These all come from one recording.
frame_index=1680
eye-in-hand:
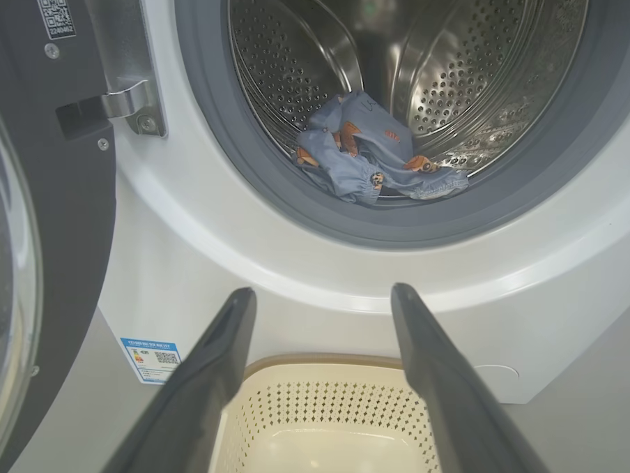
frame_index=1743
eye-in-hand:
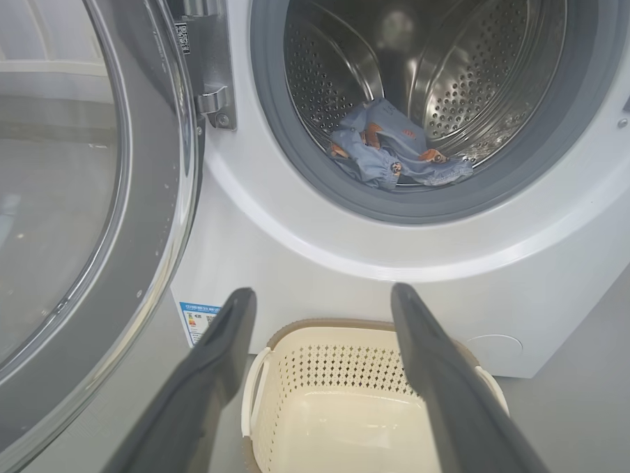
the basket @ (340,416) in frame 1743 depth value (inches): 21
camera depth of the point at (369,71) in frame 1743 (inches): 25
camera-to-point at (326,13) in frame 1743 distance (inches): 22
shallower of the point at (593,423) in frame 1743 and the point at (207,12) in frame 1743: point at (207,12) in frame 1743
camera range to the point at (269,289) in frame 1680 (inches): 14
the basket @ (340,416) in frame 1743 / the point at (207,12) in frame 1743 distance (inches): 21
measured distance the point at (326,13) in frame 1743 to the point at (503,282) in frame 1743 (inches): 20
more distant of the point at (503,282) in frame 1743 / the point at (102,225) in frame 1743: point at (503,282) in frame 1743
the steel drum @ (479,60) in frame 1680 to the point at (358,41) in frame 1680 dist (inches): 8
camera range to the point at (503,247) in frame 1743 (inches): 16
